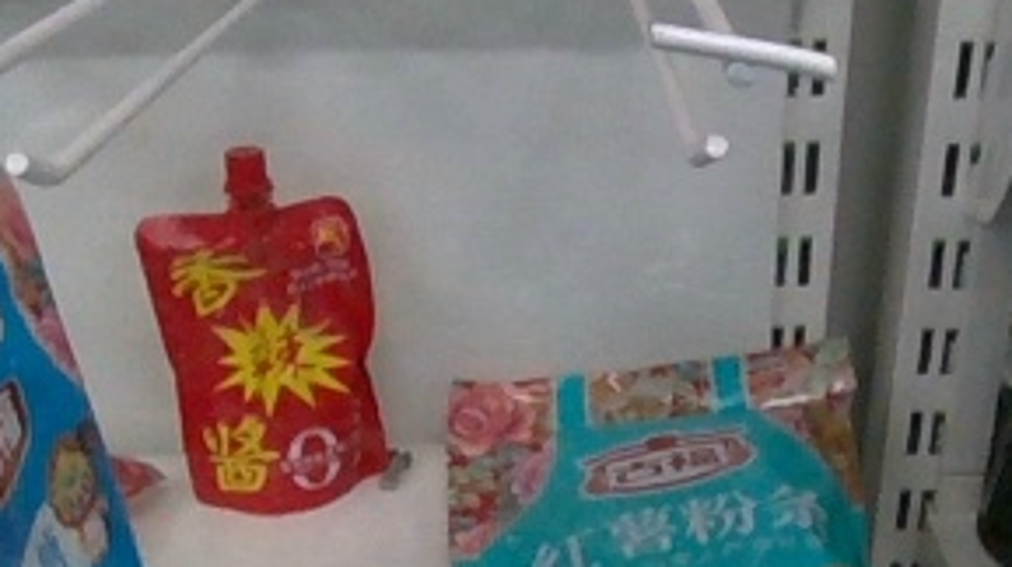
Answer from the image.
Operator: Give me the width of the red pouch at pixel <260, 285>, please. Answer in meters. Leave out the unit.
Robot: 0.096
